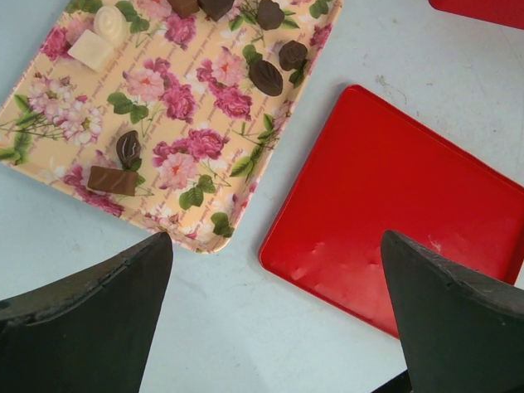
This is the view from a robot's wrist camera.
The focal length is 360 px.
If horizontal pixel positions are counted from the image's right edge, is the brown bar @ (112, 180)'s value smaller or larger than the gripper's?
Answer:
larger
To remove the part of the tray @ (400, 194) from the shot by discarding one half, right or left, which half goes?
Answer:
right
